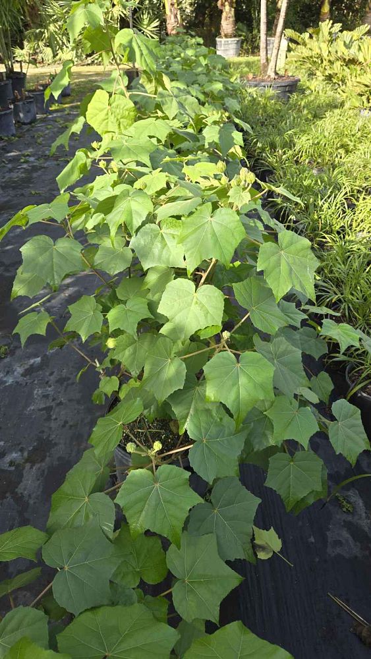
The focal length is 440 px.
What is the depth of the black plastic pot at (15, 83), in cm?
663.3
